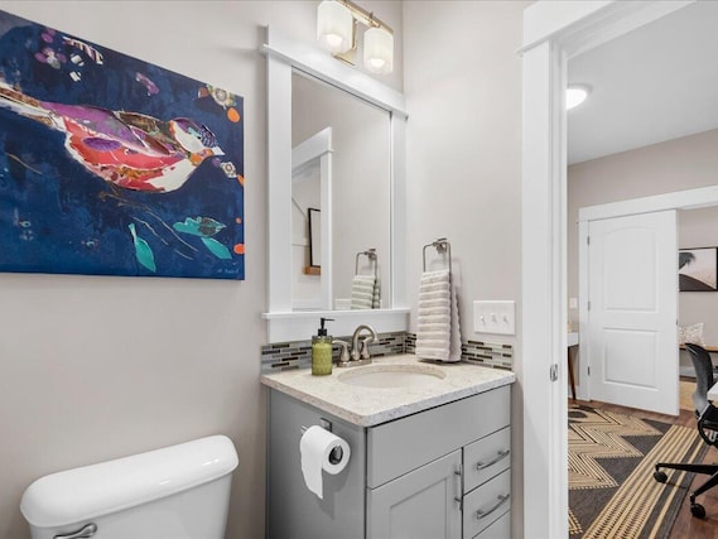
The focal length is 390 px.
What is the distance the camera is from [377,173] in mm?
1853

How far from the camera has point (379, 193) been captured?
1853 mm

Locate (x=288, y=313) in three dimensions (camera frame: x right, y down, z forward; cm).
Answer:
(-26, 16, 141)

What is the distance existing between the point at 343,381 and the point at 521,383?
0.64 metres

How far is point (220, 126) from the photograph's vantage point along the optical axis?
1.28 metres

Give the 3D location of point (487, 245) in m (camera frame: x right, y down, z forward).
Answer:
(0.51, -0.09, 1.54)

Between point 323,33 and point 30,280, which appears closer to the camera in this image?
point 30,280

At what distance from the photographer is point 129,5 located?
112 centimetres

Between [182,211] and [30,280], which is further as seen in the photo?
[182,211]

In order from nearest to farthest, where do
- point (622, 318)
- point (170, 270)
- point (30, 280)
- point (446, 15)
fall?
point (30, 280)
point (170, 270)
point (446, 15)
point (622, 318)

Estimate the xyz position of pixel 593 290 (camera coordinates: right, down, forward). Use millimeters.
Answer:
(2443, 223, 4100)

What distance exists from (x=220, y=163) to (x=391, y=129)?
91 cm

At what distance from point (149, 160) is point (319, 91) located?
0.77 m

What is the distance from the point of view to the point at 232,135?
1.31 m

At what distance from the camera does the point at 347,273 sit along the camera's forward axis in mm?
1723

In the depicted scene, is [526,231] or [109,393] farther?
[526,231]

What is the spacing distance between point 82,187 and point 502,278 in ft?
4.54

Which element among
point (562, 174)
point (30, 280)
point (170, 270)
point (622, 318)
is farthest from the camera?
point (622, 318)

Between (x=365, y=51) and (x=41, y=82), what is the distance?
1.11m

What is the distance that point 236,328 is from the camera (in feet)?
4.28

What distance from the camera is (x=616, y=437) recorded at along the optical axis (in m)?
3.13

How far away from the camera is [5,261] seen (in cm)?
91

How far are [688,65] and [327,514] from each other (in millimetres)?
3275
